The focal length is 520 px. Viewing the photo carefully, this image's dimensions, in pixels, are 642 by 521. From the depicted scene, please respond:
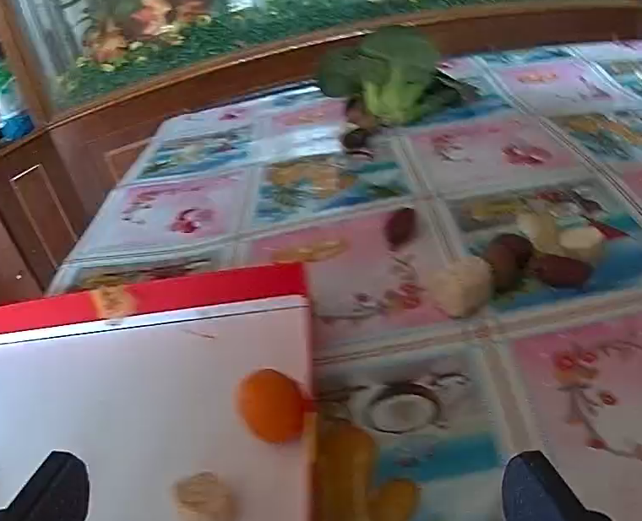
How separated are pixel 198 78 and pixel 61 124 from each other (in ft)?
1.386

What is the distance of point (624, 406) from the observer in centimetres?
19.2

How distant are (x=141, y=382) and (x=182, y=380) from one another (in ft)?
0.077

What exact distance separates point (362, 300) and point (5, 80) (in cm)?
139.1

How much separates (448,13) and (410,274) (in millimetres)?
1194

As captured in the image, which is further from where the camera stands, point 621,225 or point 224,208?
point 224,208

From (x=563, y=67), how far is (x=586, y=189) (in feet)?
1.086

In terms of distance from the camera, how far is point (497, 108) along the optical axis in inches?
20.33

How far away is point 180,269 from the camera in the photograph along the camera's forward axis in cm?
36.8

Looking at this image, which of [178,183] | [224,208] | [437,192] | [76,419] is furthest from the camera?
[178,183]

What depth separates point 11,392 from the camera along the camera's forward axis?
26.6 centimetres

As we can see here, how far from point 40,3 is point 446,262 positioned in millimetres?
1450

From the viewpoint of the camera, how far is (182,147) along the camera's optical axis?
1.975 feet

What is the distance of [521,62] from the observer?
0.608 m

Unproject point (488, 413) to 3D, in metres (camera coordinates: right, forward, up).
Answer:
(0.073, 0.210, -0.064)

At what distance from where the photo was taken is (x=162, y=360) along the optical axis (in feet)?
0.898

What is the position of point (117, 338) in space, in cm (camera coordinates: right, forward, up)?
(-12.3, 29.6, -4.6)

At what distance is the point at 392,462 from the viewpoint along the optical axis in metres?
0.200

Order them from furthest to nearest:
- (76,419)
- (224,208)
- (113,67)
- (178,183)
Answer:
(113,67), (178,183), (224,208), (76,419)

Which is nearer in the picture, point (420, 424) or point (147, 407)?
point (420, 424)

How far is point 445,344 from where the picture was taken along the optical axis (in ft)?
0.822

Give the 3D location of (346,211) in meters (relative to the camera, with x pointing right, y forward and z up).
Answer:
(0.019, 0.383, 0.036)

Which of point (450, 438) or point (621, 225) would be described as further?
point (621, 225)
